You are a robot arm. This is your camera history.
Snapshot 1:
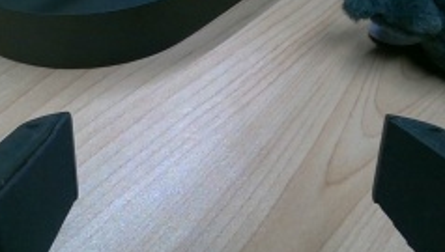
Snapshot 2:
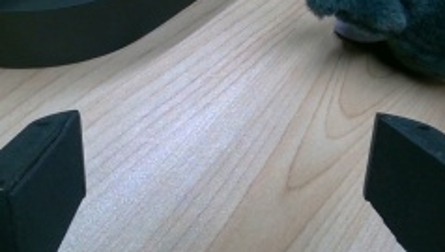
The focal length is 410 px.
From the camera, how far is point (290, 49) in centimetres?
That's 19.5 cm.
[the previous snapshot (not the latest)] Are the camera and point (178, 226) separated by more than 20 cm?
no
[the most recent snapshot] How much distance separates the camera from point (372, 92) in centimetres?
It's roughly 18.6 cm from the lens.
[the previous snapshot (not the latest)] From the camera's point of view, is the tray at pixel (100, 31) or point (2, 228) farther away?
The tray at pixel (100, 31) is further away.
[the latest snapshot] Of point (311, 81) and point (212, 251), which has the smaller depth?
Point (212, 251) is closest.
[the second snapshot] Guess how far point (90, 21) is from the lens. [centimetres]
About 16.1 cm from the camera.
